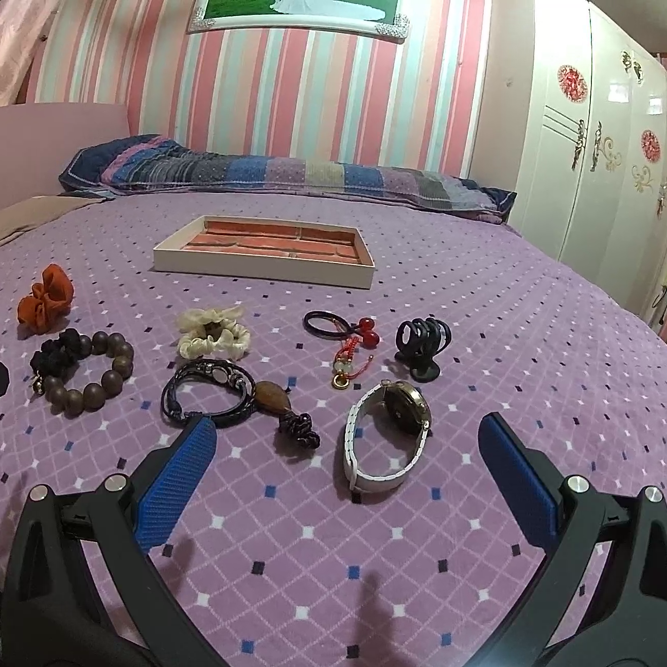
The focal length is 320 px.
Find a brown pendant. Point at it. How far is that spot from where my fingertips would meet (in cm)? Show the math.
Where the fingertips would meet: pixel (346, 415), depth ≈ 12.9 cm
Brown pendant: pixel (273, 395), depth ≈ 22.3 cm
Ahead = object depth − fingertip depth = 22.3 − 12.9 = 9.4 cm
Right of the fingertips ≈ -5.2 cm
Down from the fingertips ≈ 1.3 cm
Distance = √(ahead² + right² + down²) = √(9.4² + (-5.2)² + 1.3²) = 10.8 cm
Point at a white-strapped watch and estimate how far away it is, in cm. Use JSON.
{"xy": [388, 438], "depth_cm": 21.6}
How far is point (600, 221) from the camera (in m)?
1.275
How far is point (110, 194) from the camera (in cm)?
101.4
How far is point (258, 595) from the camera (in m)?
0.117
